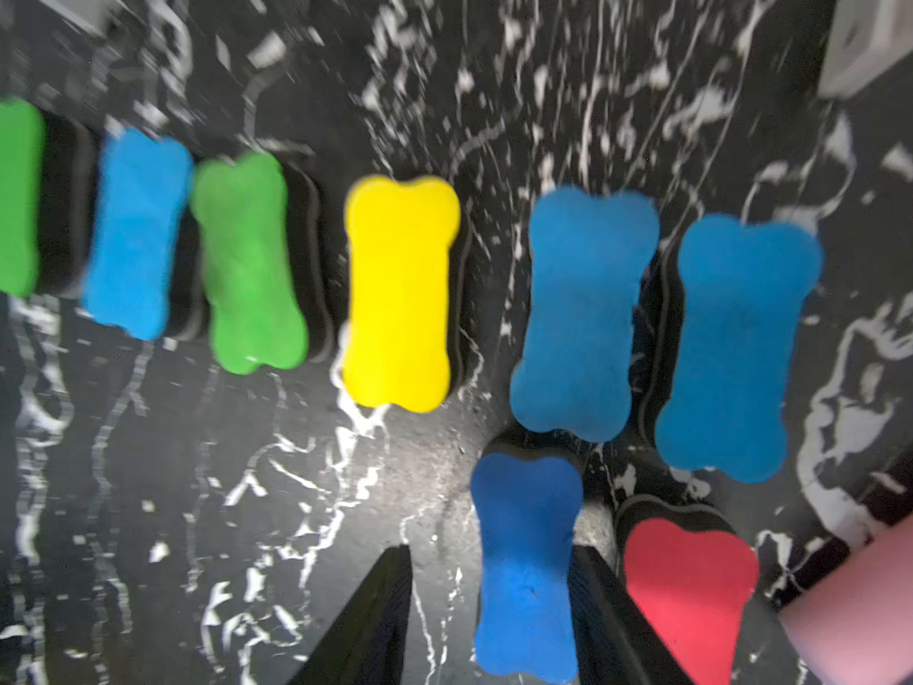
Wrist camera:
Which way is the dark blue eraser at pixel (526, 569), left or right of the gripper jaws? Right, judging by the image.
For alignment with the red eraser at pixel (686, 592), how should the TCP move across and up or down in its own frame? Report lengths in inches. To line the gripper up with the red eraser at pixel (686, 592) in its own frame, it should move 2.3 inches to the right and 1.1 inches down.
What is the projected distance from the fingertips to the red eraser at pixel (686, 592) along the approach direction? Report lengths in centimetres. Roughly 1.2 centimetres ahead of the tips.
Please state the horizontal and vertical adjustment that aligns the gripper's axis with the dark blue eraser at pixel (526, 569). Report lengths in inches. You'd move 0.4 inches to the right and 0.8 inches down.
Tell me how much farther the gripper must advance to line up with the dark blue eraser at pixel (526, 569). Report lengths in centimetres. Roughly 1.4 centimetres ahead of the tips.
